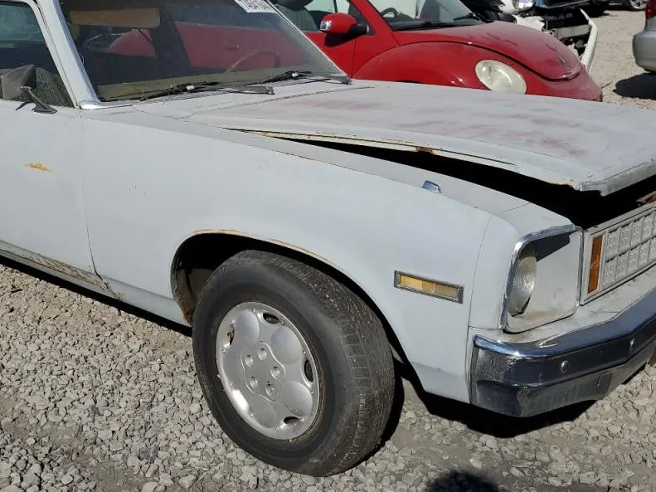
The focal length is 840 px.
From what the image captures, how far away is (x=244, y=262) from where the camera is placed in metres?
2.75

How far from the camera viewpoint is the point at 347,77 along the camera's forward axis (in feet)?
13.7

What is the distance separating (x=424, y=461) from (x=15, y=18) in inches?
100

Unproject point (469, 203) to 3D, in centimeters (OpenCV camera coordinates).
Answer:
(40, -12, 239)

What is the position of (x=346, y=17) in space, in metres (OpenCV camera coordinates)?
(0.13, -1.62, 5.88)

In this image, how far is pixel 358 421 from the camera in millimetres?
2628

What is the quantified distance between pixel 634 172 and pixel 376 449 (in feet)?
4.18

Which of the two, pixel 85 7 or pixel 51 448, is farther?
pixel 85 7

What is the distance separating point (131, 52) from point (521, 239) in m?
2.07

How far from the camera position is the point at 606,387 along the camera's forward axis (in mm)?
2615

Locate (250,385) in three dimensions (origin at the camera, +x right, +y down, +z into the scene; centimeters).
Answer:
(-27, 48, 289)

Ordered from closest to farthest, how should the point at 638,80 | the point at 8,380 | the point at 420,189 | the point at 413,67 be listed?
the point at 420,189 → the point at 8,380 → the point at 413,67 → the point at 638,80

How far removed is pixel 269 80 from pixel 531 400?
2.01 m

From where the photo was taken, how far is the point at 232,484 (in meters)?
2.84

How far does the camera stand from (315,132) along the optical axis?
9.44 feet

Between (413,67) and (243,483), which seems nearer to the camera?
(243,483)

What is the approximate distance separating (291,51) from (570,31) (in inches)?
298

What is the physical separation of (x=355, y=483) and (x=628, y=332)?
3.29 ft

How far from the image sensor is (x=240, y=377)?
9.57ft

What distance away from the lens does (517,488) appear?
9.38 ft

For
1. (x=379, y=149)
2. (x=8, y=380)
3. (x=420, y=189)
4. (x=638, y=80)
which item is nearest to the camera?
(x=420, y=189)

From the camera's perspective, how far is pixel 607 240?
2.70m

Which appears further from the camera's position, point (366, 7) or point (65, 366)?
point (366, 7)
